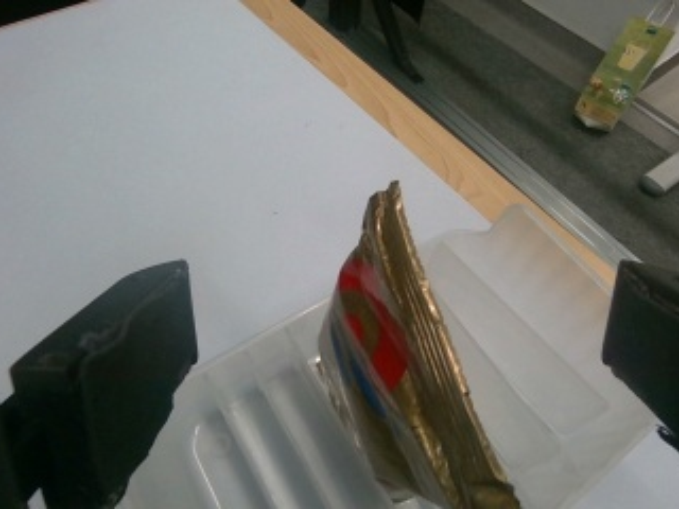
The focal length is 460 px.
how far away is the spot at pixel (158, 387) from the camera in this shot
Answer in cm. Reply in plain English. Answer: The camera is 7.8 cm from the spot at pixel (158, 387).
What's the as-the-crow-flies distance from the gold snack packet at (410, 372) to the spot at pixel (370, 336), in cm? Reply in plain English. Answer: Just about 2.1 cm.
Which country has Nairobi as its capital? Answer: Kenya
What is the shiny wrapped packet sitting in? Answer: A clear plastic container
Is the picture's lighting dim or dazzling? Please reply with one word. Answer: Dim
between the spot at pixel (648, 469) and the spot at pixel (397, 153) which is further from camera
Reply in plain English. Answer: It would be the spot at pixel (397, 153).
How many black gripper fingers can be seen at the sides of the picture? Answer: There are two black gripper fingers.
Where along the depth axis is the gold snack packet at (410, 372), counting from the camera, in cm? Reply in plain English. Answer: Its depth is about 11.7 cm.
